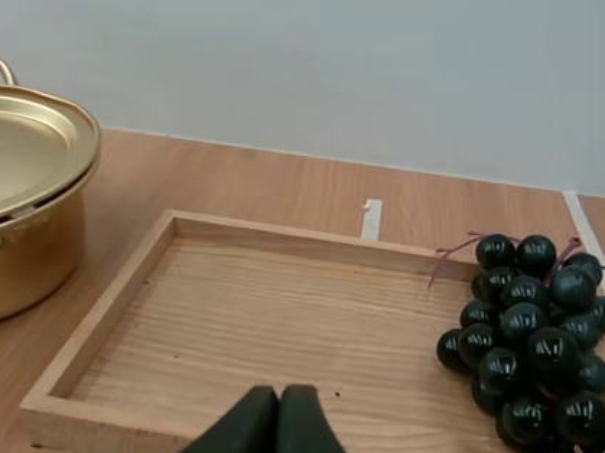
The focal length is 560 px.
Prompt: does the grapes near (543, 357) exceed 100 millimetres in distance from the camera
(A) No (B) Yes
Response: (B)

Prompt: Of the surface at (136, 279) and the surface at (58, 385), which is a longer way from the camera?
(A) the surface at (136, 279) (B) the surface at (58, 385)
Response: (A)

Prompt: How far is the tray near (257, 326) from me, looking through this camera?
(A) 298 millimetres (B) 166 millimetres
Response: (A)

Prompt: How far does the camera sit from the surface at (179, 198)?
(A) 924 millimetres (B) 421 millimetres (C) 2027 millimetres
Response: (B)

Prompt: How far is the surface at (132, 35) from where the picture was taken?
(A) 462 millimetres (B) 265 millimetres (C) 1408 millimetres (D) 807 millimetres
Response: (A)

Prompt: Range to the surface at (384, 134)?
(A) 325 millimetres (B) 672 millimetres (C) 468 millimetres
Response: (C)

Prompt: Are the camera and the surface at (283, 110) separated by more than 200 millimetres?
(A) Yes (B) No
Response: (A)

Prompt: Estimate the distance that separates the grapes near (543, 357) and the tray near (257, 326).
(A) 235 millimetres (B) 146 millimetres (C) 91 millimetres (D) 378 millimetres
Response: (B)

